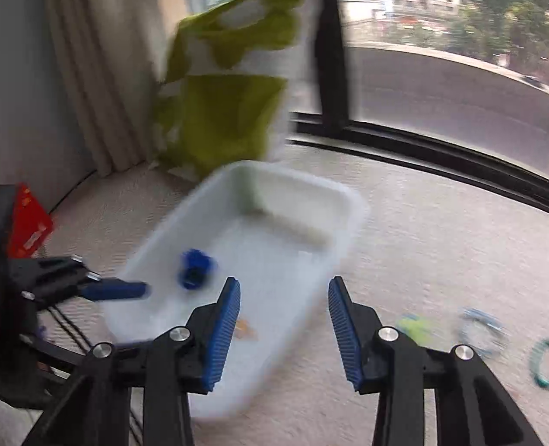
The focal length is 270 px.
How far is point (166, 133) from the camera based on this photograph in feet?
1.521

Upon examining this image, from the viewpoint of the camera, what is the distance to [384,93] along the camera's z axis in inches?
16.32

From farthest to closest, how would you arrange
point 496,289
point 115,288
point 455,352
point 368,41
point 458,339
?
1. point 368,41
2. point 496,289
3. point 458,339
4. point 115,288
5. point 455,352

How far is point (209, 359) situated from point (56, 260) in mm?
190

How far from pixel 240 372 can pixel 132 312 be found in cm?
15.1

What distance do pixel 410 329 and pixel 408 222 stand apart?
0.155 metres

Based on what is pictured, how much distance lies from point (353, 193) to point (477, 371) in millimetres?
248

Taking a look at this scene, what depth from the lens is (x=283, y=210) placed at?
0.367 meters

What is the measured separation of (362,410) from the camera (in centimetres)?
19.5

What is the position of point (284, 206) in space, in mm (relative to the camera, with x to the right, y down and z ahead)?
(13, -22, 362)

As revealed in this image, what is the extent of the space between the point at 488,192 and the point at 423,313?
10.30 inches

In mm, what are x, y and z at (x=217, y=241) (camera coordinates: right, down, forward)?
(-82, 26, 370)

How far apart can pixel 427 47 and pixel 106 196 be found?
738mm

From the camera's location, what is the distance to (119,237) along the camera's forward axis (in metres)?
0.434

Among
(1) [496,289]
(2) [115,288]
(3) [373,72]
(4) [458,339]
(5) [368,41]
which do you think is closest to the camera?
(2) [115,288]

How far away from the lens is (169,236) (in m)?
0.316

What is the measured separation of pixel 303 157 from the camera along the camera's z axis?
48.5 cm

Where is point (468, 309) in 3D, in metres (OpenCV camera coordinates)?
(0.220, 0.100, 0.231)

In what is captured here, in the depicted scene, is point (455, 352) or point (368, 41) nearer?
point (455, 352)

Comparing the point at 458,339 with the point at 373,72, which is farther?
the point at 373,72

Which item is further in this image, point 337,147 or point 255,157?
point 337,147

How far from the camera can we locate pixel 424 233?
31.6 centimetres

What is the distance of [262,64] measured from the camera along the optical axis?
0.328 m
